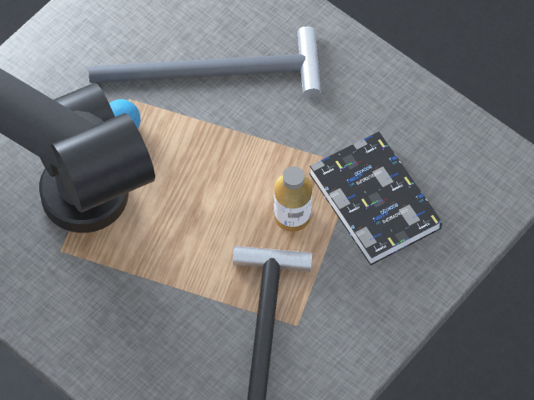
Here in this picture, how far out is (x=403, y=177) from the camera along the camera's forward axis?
8.685ft

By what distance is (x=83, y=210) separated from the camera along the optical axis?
2.36 metres

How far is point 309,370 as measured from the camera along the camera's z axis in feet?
8.29

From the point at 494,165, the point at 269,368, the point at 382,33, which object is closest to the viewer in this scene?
the point at 269,368

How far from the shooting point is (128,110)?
2.67m

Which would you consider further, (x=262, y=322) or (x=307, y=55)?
(x=307, y=55)

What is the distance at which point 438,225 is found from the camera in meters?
2.62

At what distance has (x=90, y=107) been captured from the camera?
245.9cm

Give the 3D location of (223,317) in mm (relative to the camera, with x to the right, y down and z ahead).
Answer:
(-61, 164, 2566)

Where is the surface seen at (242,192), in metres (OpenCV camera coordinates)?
(-0.035, -0.011, 2.662)

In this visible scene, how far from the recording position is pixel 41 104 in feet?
7.86

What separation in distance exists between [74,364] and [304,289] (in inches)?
13.19

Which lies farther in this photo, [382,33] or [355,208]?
[382,33]

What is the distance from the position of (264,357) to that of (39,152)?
0.42 m

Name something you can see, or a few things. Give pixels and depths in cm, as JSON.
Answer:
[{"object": "hammer", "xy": [267, 305], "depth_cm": 254.7}, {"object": "bottle", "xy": [293, 200], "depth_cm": 255.7}]

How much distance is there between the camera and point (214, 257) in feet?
8.56

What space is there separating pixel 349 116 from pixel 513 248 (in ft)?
3.09

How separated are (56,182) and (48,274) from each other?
13.0cm
